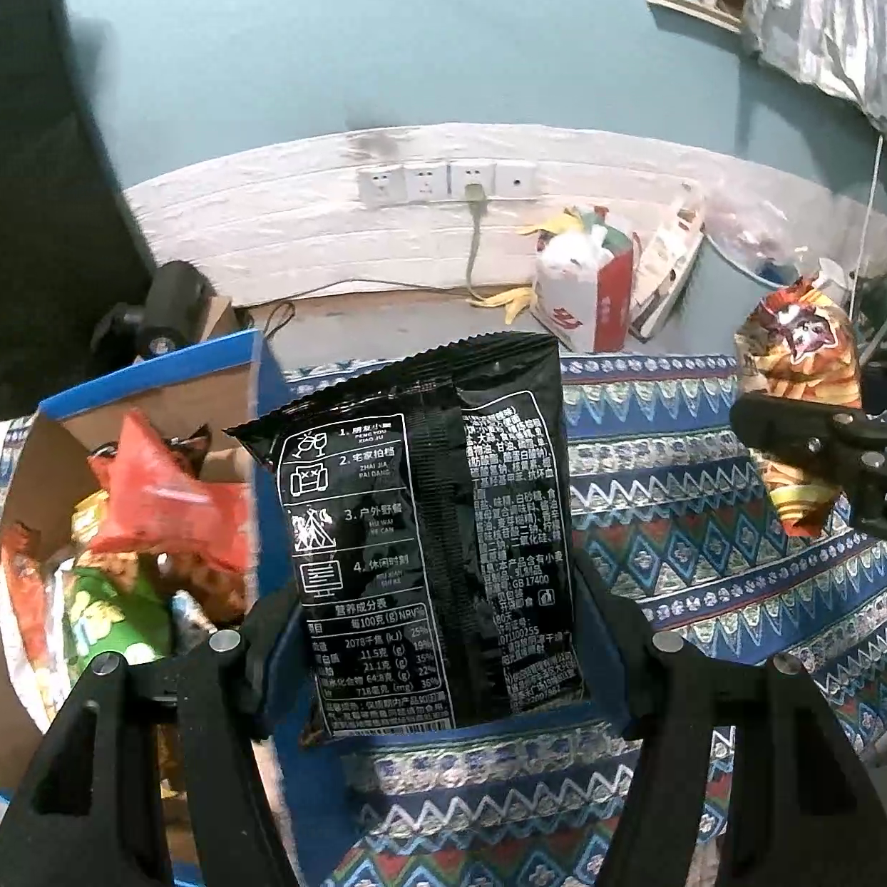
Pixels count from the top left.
> Confirm or deny: the black snack bag at (424,473) is wider than 3 inches. (yes/no)
No
> Figure out whether the cardboard box at (218,383) or the black snack bag at (424,473) is nearer the camera.
The black snack bag
> how far is it the black snack bag at (424,473) to the cardboard box at (218,383)
Report lengths in inches. Roughly is fine.
Approx. 9 inches
